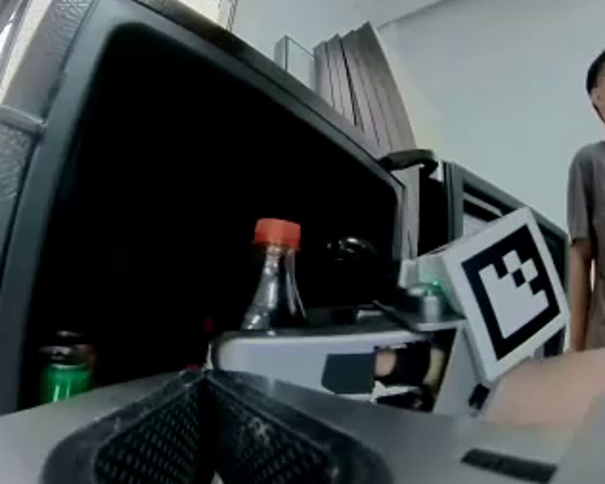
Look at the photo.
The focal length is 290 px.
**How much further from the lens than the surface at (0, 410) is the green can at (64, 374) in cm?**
10.3 centimetres.

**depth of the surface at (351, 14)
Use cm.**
158.9 centimetres.

